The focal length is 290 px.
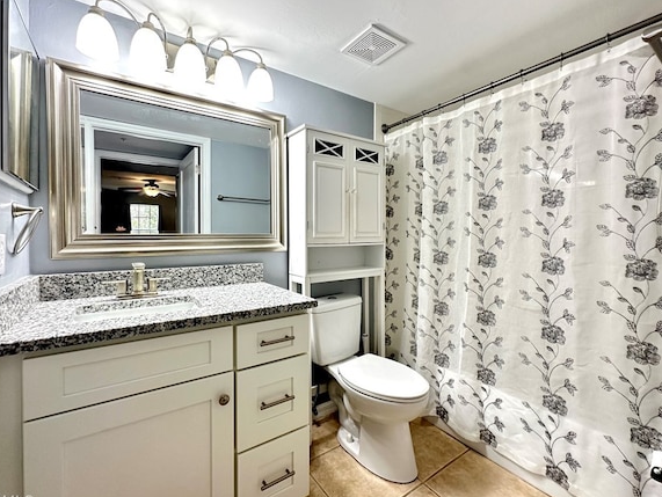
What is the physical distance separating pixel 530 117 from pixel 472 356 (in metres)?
1.20

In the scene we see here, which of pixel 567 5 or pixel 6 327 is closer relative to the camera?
pixel 6 327

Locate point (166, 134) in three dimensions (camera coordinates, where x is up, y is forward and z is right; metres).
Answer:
(0.53, 1.30, -0.77)

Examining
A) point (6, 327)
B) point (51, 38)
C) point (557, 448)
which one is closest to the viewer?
point (6, 327)

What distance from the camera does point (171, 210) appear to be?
1.30 m

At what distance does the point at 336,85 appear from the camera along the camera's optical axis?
1769 mm

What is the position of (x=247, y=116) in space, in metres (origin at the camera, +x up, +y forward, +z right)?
(0.70, 1.50, -0.45)

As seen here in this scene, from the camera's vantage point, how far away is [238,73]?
1.35 metres

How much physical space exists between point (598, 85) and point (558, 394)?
1268mm

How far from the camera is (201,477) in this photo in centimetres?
94

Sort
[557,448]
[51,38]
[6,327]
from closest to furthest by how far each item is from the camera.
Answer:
[6,327] → [51,38] → [557,448]

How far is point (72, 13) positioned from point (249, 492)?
1949 mm

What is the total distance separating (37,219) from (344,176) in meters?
1.34

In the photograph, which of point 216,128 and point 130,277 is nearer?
point 130,277

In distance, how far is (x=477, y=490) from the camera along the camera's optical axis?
137 cm

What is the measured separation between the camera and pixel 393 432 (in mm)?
1413

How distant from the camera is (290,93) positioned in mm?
1649

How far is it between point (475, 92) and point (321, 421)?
2053 mm

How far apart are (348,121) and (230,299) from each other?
140 cm

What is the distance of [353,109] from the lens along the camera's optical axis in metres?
1.93

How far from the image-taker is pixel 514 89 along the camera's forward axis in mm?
1392

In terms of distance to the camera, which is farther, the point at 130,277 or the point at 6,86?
the point at 130,277

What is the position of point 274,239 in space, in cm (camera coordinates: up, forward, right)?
(6, 160, -32)
